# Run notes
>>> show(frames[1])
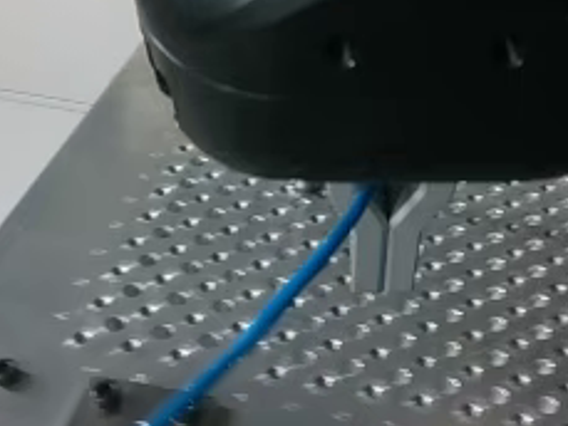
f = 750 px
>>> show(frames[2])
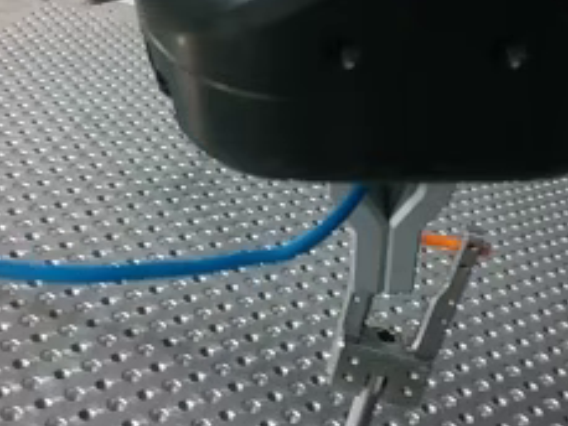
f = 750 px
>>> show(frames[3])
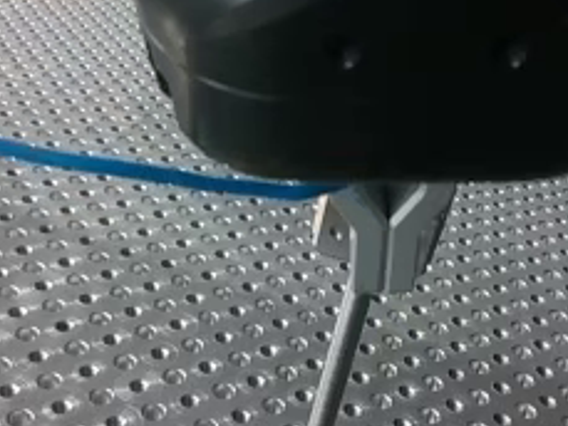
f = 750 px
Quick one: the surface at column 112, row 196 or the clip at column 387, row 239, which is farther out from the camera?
surface at column 112, row 196
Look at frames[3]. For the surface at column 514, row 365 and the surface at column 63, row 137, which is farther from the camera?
surface at column 63, row 137
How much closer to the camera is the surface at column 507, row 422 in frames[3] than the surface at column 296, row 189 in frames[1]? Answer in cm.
9.6
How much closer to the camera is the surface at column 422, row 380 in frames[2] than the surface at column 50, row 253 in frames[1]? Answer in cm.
11.7
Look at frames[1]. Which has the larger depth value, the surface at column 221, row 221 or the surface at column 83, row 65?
surface at column 83, row 65
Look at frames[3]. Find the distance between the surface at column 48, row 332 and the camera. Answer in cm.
30.3
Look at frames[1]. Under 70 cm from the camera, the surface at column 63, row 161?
Yes.
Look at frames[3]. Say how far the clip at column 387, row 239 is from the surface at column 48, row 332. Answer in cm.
19.4
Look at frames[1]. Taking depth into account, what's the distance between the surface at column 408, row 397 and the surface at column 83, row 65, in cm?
139.0
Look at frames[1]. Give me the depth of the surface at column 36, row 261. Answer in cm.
34.5
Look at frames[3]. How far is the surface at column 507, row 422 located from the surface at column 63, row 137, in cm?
29.3
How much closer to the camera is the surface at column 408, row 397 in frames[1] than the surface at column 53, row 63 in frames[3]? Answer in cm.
24.2
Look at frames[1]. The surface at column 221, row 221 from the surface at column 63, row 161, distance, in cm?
9.4
